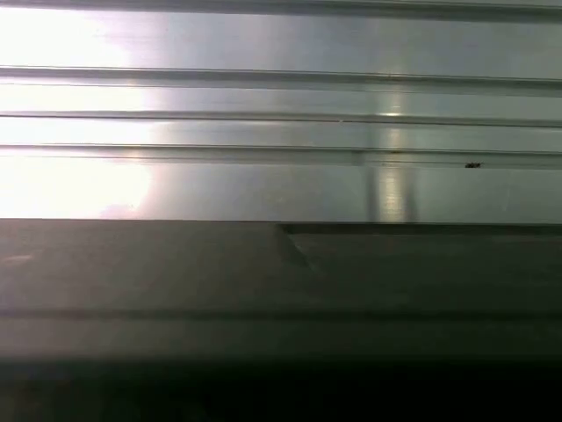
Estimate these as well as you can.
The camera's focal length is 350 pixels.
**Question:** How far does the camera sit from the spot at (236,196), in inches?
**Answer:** Roughly 7.9 in from the viewpoint.

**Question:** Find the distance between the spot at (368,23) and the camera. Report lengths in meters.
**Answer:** Close to 0.186 m.

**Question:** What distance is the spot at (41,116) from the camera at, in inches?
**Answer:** That's 7.4 in.

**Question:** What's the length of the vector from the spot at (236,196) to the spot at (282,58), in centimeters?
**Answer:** About 7.9 cm.

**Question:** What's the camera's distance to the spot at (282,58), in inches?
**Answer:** It's about 7.3 in away.

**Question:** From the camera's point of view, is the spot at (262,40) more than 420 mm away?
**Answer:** no

